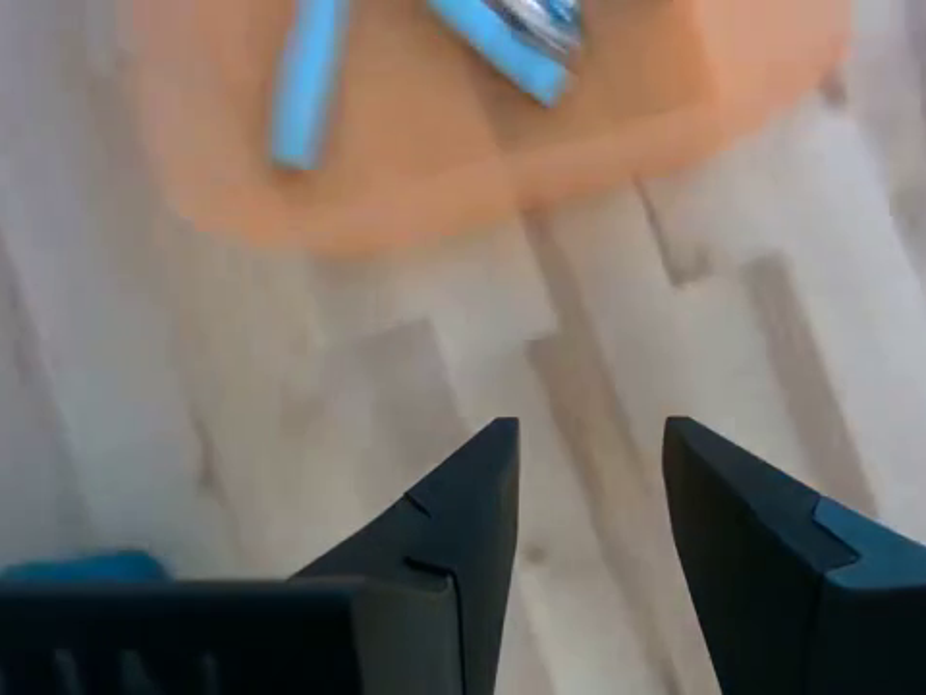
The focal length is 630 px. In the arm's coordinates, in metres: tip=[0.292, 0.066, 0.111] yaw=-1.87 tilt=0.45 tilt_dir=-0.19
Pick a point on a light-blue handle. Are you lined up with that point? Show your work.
Light-blue handle: pixel (311, 35)
Going straight down, the gripper lands at: (593, 423)
Offset right in the image: about -0.101 m
Offset up in the image: about 0.136 m
Image right, in the arm's axes = (cos(yaw), sin(yaw)) = (cos(-1.87), sin(-1.87)) = (-0.295, -0.956)
Image up, in the arm's axes = (-sin(yaw), cos(yaw)) = (0.956, -0.295)
Move = offset right * image right + offset up * image up = -0.101 * (-0.295, -0.956) + 0.136 * (0.956, -0.295) = (0.160, 0.056) m
New position = tip + move = (0.292, 0.066) + (0.160, 0.056) = (0.452, 0.122) m
Distance to move = sqrt(0.160^2 + 0.056^2) = 0.170 m
Lined up (within 0.02 m)? 0.170 >= 0.02, so no
